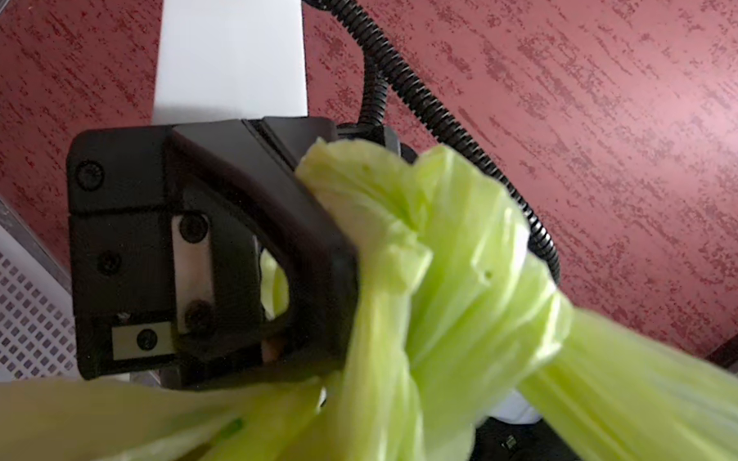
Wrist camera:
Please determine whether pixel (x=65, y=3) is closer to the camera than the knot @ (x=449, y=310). no
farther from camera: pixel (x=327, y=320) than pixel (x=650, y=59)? no
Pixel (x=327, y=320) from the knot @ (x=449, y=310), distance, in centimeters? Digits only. 1.7
